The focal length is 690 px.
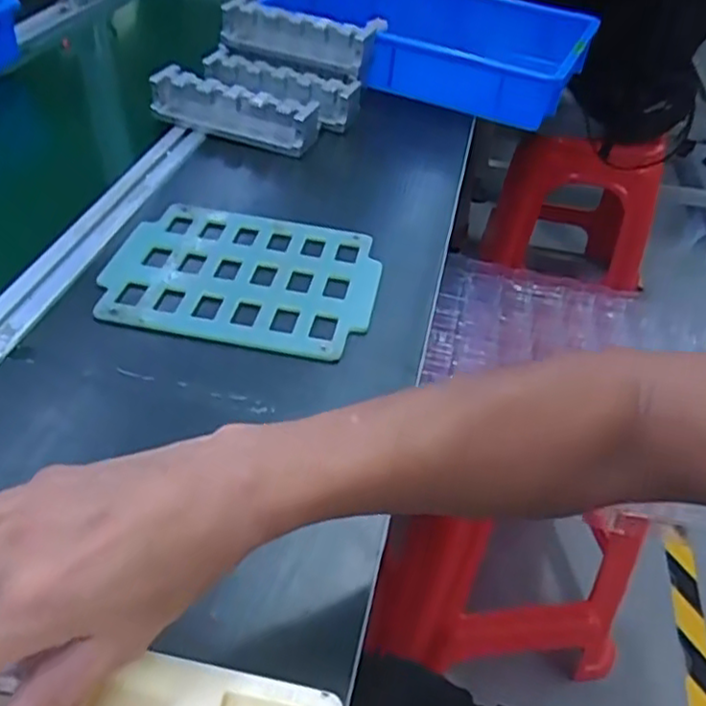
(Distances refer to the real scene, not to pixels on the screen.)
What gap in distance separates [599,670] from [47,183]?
3.877ft

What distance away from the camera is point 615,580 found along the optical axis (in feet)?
3.281

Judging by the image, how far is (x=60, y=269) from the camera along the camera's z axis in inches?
22.63

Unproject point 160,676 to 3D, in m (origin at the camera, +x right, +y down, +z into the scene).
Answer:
(-0.085, 0.142, 0.304)

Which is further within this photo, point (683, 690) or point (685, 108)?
point (685, 108)

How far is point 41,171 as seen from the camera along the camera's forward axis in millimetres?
1086

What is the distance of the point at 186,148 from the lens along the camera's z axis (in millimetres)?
775

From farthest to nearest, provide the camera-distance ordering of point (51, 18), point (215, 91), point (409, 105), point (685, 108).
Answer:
point (685, 108)
point (51, 18)
point (409, 105)
point (215, 91)

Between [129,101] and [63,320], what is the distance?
0.861 meters

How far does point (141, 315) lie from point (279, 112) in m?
0.344

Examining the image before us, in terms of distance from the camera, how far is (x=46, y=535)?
261 mm

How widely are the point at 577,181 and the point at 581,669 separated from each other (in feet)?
3.680

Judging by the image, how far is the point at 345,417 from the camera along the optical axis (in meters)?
0.326

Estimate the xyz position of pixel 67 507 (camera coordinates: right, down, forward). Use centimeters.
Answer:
(-11.3, 6.1, 27.3)

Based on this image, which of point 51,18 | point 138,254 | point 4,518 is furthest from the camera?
point 51,18

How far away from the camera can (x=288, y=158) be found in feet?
2.595

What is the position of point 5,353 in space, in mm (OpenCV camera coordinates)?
(-253, 0, 504)

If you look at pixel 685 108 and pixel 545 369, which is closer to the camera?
pixel 545 369

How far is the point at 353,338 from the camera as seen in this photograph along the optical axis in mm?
558

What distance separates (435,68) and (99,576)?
2.572 ft

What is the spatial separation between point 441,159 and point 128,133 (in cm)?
72.0

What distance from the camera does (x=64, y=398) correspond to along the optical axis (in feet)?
1.570

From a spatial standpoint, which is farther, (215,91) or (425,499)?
(215,91)
